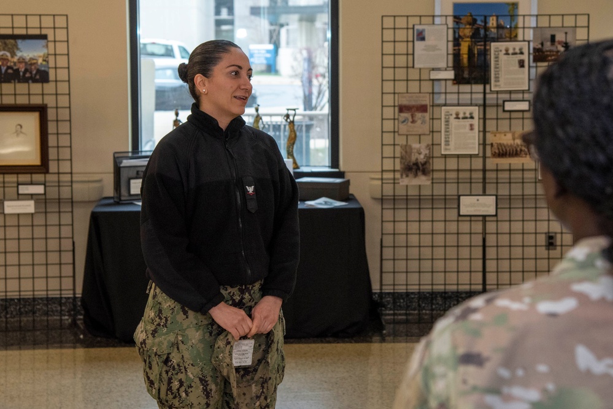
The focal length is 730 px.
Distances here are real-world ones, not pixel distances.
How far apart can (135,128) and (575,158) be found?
455cm

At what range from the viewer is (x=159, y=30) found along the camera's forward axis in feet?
16.4

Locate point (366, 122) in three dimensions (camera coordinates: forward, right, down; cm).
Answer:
(486, 40, -55)

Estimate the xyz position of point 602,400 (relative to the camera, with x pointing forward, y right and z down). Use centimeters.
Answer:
(67, 27, 18)

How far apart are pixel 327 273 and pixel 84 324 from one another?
1531mm

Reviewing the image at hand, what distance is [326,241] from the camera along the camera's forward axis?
14.0 feet

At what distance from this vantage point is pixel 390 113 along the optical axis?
15.8ft

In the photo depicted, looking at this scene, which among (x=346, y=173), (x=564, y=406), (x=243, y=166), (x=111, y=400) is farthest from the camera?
(x=346, y=173)

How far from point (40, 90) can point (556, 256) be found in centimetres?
361

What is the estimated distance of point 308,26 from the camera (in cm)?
506

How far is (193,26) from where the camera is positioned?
5008mm

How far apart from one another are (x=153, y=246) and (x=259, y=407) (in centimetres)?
55

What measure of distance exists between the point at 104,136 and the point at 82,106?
0.24 meters

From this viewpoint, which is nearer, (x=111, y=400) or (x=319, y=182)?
(x=111, y=400)

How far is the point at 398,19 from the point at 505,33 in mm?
704

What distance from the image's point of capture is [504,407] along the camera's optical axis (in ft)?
2.20

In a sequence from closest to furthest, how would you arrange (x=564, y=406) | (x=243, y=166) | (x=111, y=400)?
(x=564, y=406) < (x=243, y=166) < (x=111, y=400)

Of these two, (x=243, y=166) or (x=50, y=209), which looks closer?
(x=243, y=166)

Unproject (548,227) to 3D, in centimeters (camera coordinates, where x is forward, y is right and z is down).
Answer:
(491, 164, 15)

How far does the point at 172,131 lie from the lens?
6.75 feet

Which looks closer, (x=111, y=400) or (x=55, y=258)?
(x=111, y=400)

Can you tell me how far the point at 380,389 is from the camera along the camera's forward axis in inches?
142

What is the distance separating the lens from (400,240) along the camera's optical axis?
4.89 meters
